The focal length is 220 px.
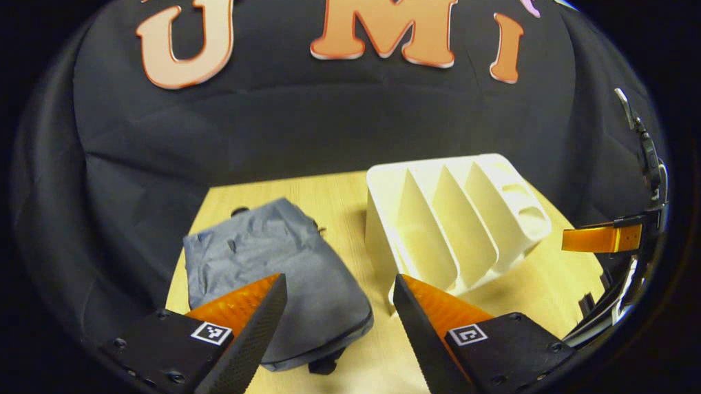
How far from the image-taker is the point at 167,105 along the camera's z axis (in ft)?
1.130

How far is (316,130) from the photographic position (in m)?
0.508

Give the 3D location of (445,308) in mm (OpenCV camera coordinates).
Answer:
(51, 67, 95)

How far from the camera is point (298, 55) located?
1.156 ft

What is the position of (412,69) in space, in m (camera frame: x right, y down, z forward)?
(0.149, -0.333, 0.417)

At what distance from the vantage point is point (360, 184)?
597 millimetres

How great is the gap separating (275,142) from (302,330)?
467mm

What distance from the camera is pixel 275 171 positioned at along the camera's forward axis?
0.586 meters

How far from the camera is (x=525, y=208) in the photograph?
32.9cm

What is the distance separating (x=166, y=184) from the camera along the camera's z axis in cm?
52.0

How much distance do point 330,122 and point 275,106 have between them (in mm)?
138

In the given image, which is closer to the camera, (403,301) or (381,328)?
(403,301)

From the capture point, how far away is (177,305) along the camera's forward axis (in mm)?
280

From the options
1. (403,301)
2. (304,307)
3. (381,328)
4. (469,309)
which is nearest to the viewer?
(469,309)

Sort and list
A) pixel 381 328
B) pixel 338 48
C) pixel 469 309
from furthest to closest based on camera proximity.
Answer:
pixel 338 48 → pixel 381 328 → pixel 469 309

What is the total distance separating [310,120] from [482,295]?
56.1 cm

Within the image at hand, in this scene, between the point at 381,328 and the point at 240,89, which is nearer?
the point at 381,328

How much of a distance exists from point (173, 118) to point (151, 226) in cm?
44.2

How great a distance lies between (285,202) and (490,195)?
1.238ft

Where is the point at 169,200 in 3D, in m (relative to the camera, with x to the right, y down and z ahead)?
(-0.603, 0.016, 0.557)

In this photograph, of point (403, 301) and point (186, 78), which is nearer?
point (403, 301)

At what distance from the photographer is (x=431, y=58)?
1.278ft

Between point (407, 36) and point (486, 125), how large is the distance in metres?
0.404
